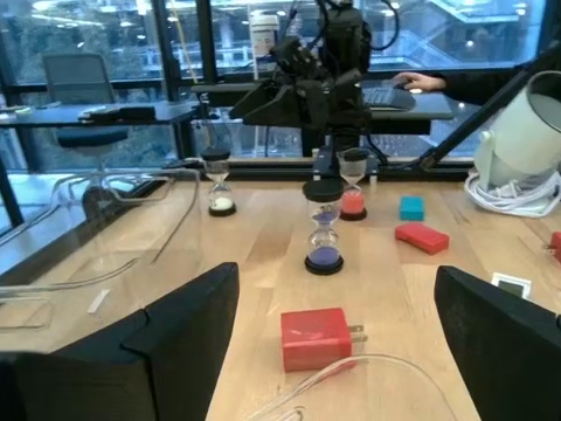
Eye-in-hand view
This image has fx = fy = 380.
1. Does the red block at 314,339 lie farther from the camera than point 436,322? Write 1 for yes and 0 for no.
0
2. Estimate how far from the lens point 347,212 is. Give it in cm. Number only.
57.1
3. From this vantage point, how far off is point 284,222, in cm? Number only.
57.0
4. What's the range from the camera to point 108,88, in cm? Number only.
325.3
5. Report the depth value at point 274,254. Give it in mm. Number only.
484
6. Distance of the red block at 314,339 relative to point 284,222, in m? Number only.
0.285
